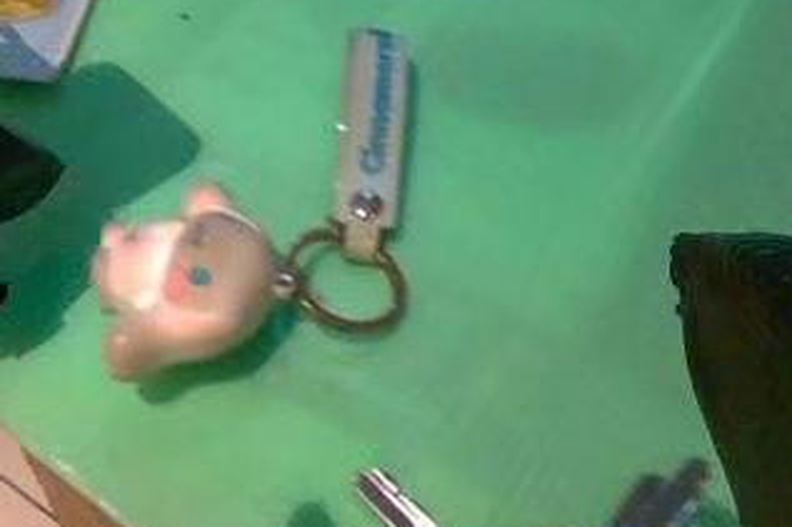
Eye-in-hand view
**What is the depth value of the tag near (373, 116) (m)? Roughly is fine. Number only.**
0.25

